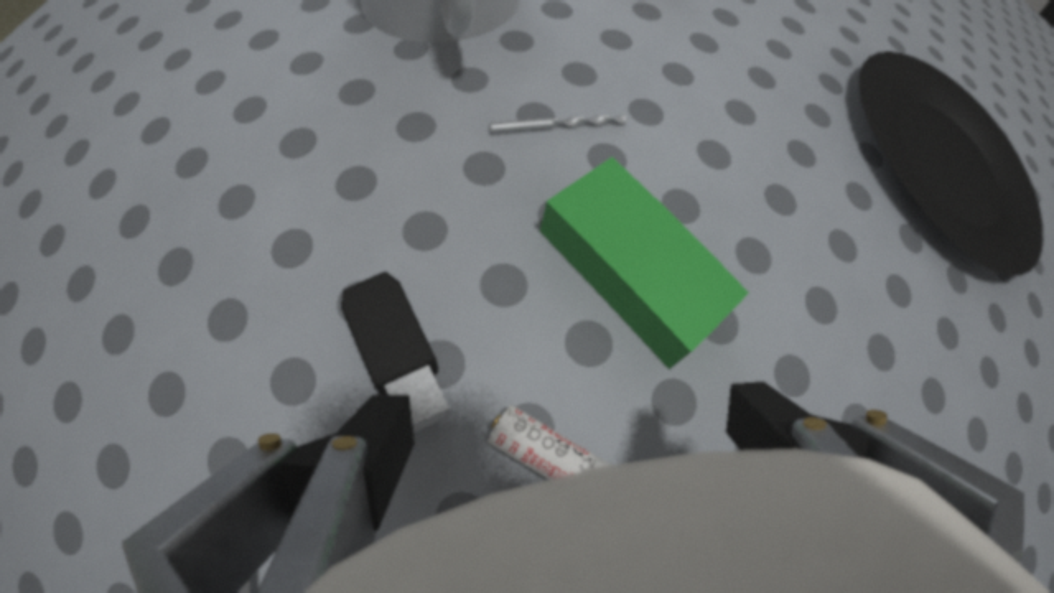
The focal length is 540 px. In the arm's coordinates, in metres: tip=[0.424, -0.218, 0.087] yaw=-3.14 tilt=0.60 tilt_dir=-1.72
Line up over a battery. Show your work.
Battery: pixel (539, 445)
Spot straight below the gripper: (549, 441)
Offset right in the picture ≈ -0.003 m
Offset up in the picture ≈ -0.001 m
Picture right, in the arm's axes = (cos(yaw), sin(yaw)) = (cos(-3.14), sin(-3.14)) = (-1.000, -0.002)
Picture up, in the arm's axes = (-sin(yaw), cos(yaw)) = (0.002, -1.000)
Move = offset right × picture right + offset up × picture up = -0.003 × (-1.000, -0.002) + (-0.001) × (0.002, -1.000) = (0.003, 0.001) m
New position = tip + move = (0.424, -0.218) + (0.003, 0.001) = (0.427, -0.217) m
Length of the move = √(0.003² + 0.001²) = 0.003 m
Lined up before the move (within 0.02 m)? 0.003 < 0.02, so yes
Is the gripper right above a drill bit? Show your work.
Drill bit: pixel (550, 124)
Spot straight below the gripper: (549, 441)
Offset right in the picture ≈ 0.007 m
Offset up in the picture ≈ 0.132 m
Picture right, in the arm's axes = (cos(yaw), sin(yaw)) = (cos(-3.14), sin(-3.14)) = (-1.000, -0.002)
Picture up, in the arm's axes = (-sin(yaw), cos(yaw)) = (0.002, -1.000)
Move = offset right × picture right + offset up × picture up = 0.007 × (-1.000, -0.002) + 0.132 × (0.002, -1.000) = (-0.007, -0.132) m
New position = tip + move = (0.424, -0.218) + (-0.007, -0.132) = (0.417, -0.350) m
Length of the move = √((-0.007)² + (-0.132)²) = 0.132 m
Lined up (within 0.02 m)? 0.132 ≥ 0.02, so no
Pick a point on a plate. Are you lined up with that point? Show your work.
Plate: pixel (954, 160)
Spot straight below the gripper: (549, 441)
Offset right in the picture ≈ 0.262 m
Offset up in the picture ≈ 0.148 m
Picture right, in the arm's axes = (cos(yaw), sin(yaw)) = (cos(-3.14), sin(-3.14)) = (-1.000, -0.002)
Picture up, in the arm's axes = (-sin(yaw), cos(yaw)) = (0.002, -1.000)
Move = offset right × picture right + offset up × picture up = 0.262 × (-1.000, -0.002) + 0.148 × (0.002, -1.000) = (-0.262, -0.149) m
New position = tip + move = (0.424, -0.218) + (-0.262, -0.149) = (0.162, -0.367) m
Length of the move = √((-0.262)² + (-0.149)²) = 0.301 m
Lined up (within 0.02 m)? 0.301 ≥ 0.02, so no
